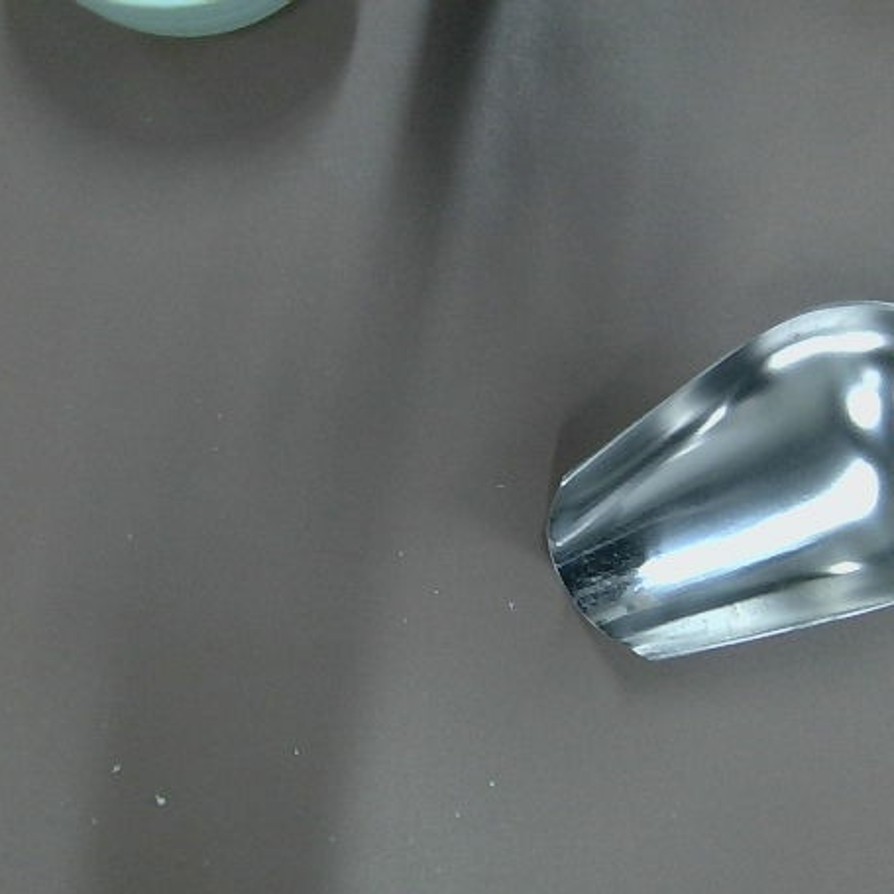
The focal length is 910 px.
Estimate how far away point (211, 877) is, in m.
0.32
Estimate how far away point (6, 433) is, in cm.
33.4
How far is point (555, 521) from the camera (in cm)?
32.4
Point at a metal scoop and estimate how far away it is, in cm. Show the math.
Location: (794, 482)
Endpoints: (758, 337), (824, 622)
Size in pixels = sqrt((824 - 758)^2 + (622 - 337)^2) = 293 px
Actual size ≈ 9.4 cm
Depth = focal length * actual size / size in pixels = 910 * 9.4 / 293 = 29.2 cm
